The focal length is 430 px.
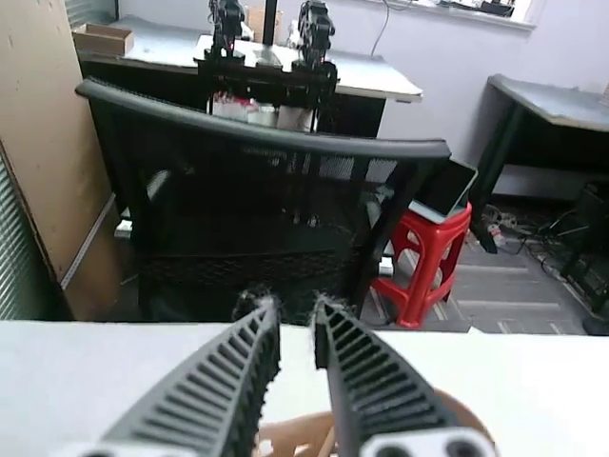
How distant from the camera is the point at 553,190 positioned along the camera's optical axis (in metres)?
2.487

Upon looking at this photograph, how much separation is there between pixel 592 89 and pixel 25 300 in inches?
103.64

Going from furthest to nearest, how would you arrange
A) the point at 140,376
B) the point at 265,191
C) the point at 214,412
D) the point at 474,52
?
the point at 474,52 → the point at 265,191 → the point at 140,376 → the point at 214,412

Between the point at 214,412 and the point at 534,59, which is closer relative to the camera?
the point at 214,412

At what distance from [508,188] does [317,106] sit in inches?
65.42

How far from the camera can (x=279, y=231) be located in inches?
28.55

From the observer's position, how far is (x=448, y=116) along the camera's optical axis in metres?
2.256

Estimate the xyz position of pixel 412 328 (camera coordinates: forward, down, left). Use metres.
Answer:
(1.557, 0.360, -0.389)

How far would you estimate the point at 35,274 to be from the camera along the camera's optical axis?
1.118m

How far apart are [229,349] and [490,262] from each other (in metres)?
2.158

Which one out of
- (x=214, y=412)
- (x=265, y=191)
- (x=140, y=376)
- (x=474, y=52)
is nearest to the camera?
(x=214, y=412)

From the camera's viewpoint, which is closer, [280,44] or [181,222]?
[181,222]

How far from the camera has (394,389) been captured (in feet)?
0.293

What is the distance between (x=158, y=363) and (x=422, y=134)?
2113 millimetres

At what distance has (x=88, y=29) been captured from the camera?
1.450 m

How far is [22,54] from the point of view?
3.287 ft

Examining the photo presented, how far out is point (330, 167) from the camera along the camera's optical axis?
0.603m

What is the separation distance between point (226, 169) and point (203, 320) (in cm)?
35.5

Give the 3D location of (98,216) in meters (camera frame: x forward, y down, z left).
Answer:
(1.395, -0.042, 0.668)

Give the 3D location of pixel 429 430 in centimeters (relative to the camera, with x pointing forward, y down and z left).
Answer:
(7.8, 3.7, -2.3)

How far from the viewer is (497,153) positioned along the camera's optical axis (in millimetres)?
2166

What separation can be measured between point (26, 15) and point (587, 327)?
213.1 centimetres

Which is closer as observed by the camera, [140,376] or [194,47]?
[140,376]
